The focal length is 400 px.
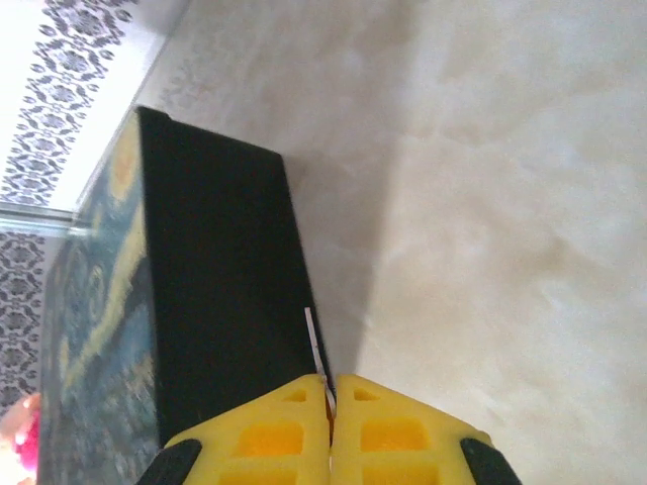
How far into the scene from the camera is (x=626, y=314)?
112mm

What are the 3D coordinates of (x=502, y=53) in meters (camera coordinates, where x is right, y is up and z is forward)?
(0.067, 0.072, 0.147)

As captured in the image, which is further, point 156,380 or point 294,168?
point 294,168

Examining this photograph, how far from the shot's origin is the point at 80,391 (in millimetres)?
215

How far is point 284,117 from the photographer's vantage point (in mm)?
247

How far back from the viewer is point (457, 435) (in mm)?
65

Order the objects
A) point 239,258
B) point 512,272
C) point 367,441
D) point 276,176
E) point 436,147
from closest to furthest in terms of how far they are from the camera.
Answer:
point 367,441
point 512,272
point 436,147
point 239,258
point 276,176

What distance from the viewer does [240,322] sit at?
0.17 metres

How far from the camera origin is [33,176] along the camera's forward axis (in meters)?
0.63

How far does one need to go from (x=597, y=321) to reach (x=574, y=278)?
0.56 inches

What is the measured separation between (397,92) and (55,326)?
286 millimetres

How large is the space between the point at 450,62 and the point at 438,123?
1.01 inches

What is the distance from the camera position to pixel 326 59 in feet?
0.73

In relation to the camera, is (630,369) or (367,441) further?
(630,369)

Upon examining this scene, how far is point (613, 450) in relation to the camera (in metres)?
0.11

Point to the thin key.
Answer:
(314, 344)

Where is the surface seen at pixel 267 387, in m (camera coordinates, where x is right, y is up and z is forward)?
(-0.024, -0.059, 0.167)

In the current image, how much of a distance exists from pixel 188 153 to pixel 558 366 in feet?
0.57
